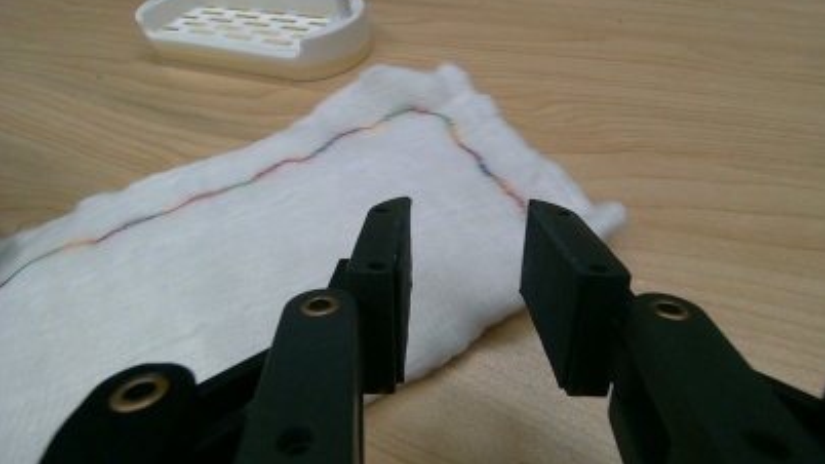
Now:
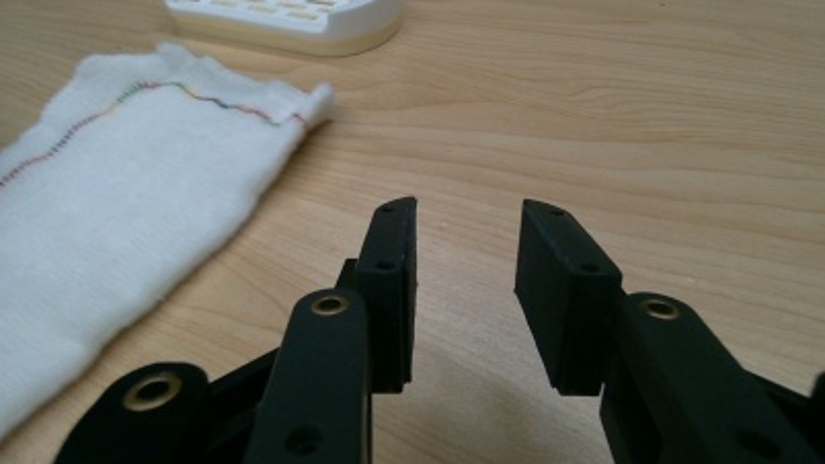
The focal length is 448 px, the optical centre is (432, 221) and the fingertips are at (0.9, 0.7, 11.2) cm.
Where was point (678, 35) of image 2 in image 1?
[634, 51]
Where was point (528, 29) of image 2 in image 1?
[494, 49]
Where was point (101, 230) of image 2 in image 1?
[90, 257]
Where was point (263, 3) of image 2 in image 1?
[240, 30]
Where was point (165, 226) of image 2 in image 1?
[147, 249]
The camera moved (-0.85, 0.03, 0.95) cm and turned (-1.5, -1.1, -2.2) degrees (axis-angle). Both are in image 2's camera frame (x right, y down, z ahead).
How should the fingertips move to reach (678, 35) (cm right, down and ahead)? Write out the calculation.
In image 1: (634, 51)
Lens distortion: small
Corrected for the turn = (634, 51) rotated by (1.5, 1.1, 2.2) degrees = (653, 44)
Disparity in x = 653 - 678 = -25 px
Pixels from centre = 653 - 432 = 221 px
Depth = (focal length * move right - pixels from centre * move ahead) / disparity = (448 * (-0.85) - 221 * 0.95) / (-25) = (-380.8 - 209.95) / (-25) = -590.75 / (-25) = 23.6 cm
Right of the camera ≈ 13.1 cm
Down from the camera ≈ -9.9 cm
Offset = (right, down, depth) - fingertips = (13.1, -9.9, 23.6) - (0.9, 0.7, 11.2) = (12.2, -10.6, 12.4) cm
Between the fingers? no
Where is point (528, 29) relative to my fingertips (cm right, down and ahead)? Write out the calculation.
In image 1: (494, 49)
Lens distortion: small
Corrected for the turn = (494, 49) rotated by (1.5, 1.1, 2.2) degrees = (510, 38)
Disparity in x = 510 - 528 = -18 px
Pixels from centre = 510 - 432 = 78 px
Depth = (focal length * move right - pixels from centre * move ahead) / disparity = (448 * (-0.85) - 78 * 0.95) / (-18) = (-380.8 - 74.1) / (-18) = -454.9 / (-18) = 25.3 cm
Right of the camera = (x - centre x) * depth / focal length = (528 - 432) * 25.3 / 448 = 5.4 cm
Down from the camera = (y - centre y) * depth / focal length = (29 - 221) * 25.3 / 448 = -10.8 cm
Offset = (right, down, depth) - fingertips = (5.4, -10.8, 25.3) - (0.9, 0.7, 11.2) = (4.5, -11.5, 14.1) cm
Between the fingers? no
